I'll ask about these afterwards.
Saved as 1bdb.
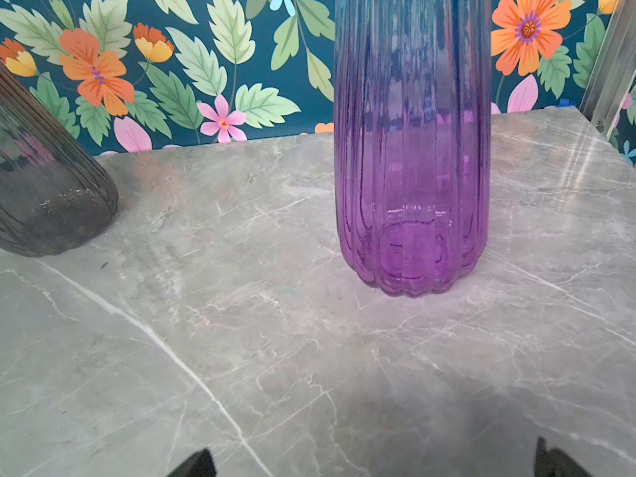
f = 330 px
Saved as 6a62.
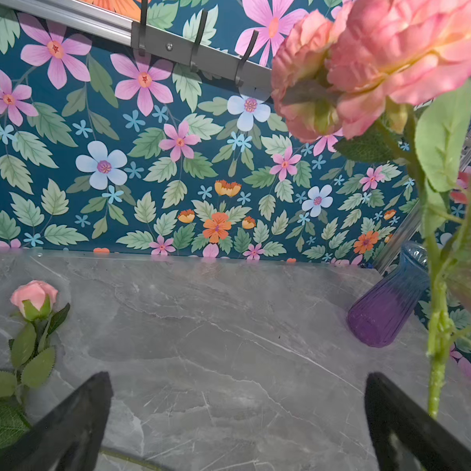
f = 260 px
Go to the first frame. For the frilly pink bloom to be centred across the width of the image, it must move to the right.
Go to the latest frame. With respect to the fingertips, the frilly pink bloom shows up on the right side of the frame.
